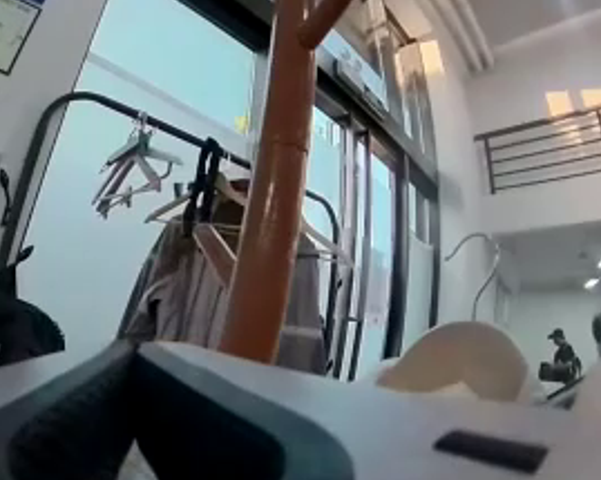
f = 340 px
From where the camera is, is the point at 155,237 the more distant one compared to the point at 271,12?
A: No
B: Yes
A
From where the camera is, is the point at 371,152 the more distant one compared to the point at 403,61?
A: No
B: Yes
A
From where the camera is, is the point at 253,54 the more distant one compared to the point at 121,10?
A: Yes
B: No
A
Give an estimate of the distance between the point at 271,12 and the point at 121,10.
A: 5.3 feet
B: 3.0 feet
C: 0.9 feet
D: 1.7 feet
B
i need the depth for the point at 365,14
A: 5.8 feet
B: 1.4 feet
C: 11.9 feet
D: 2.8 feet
C
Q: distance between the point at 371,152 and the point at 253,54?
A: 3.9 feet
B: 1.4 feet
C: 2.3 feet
A
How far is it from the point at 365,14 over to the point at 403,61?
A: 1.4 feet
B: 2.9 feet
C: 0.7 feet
B
